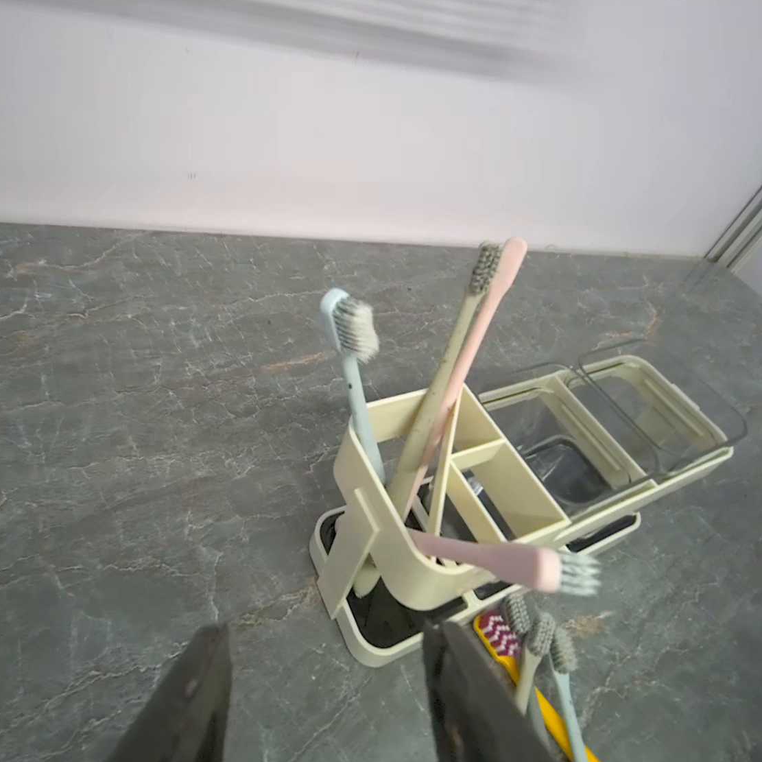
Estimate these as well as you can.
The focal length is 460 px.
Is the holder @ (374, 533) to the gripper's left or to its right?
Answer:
From what I can see, right.
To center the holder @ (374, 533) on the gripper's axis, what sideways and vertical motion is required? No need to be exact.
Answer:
Move the gripper 23 millimetres right and 50 millimetres down.
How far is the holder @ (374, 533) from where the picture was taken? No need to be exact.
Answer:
The holder @ (374, 533) sits about 194 millimetres away.
